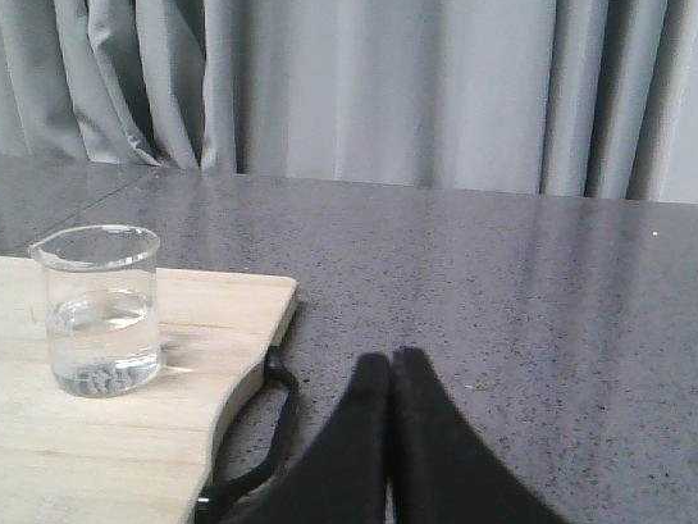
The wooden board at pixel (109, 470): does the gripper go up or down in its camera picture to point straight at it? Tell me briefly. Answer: That's a move down.
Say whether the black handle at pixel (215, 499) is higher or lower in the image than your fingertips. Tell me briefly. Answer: In the image, the black handle at pixel (215, 499) appears lower than the fingertips.
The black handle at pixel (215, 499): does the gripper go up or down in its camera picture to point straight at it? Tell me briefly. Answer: That's a move down.
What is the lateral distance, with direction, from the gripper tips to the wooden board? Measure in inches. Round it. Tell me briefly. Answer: Close to 4 inches to the left.
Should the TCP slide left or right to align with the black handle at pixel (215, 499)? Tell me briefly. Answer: Left, that's it.
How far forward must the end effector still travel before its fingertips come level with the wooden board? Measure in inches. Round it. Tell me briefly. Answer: Looks like 3 inches.
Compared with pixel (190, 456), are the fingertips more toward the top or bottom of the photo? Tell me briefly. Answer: The fingertips are nearer the top of the photo than pixel (190, 456).
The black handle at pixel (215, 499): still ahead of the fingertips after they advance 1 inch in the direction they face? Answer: yes
